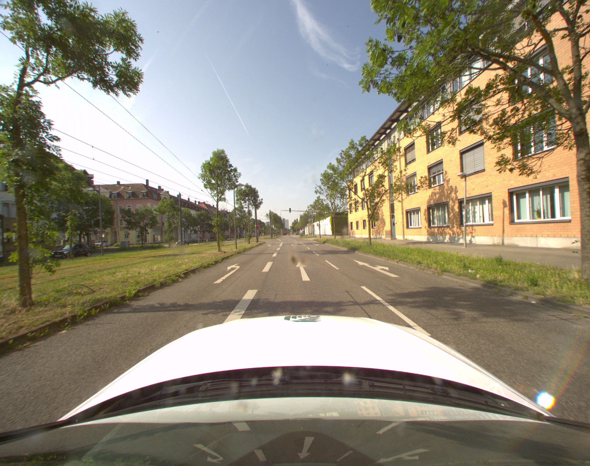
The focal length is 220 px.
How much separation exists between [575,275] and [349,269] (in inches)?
220

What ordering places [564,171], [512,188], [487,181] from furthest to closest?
[487,181] > [512,188] > [564,171]

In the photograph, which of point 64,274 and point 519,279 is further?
point 64,274

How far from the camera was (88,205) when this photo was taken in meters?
29.6

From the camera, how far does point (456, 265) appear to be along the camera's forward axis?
23.8 feet

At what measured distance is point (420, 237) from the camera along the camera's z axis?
21.7m

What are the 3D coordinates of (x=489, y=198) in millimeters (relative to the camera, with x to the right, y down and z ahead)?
(12559, -2165, 14548)

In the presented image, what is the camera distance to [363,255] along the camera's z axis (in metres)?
13.3

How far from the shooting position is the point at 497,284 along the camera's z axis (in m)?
5.36

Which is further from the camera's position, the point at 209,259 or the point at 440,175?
the point at 440,175

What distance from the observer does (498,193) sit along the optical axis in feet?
44.6

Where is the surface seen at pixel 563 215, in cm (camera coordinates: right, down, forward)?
(1281, -77, 1068)

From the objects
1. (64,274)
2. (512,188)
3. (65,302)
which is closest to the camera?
(65,302)

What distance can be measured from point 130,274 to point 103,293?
283 centimetres

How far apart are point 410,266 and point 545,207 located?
9069mm

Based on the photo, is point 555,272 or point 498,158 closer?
point 555,272

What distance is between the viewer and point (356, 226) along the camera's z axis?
42.0m

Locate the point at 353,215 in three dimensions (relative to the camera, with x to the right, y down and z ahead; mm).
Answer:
(10666, -3155, 43659)

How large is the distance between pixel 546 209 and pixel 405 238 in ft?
38.5

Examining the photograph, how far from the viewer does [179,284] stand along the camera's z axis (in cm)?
684

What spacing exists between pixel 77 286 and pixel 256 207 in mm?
24848

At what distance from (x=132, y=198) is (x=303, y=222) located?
48707 millimetres

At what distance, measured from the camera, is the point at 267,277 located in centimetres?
752
